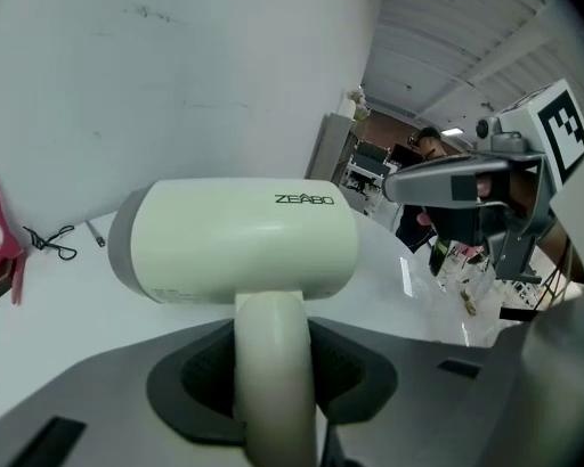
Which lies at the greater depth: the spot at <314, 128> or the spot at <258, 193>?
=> the spot at <314, 128>
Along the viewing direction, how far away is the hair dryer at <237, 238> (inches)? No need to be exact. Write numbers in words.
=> three inches
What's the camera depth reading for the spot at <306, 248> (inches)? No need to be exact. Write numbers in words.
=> three inches
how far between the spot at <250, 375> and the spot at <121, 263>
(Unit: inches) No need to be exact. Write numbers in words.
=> three inches
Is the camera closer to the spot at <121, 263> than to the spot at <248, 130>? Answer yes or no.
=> yes
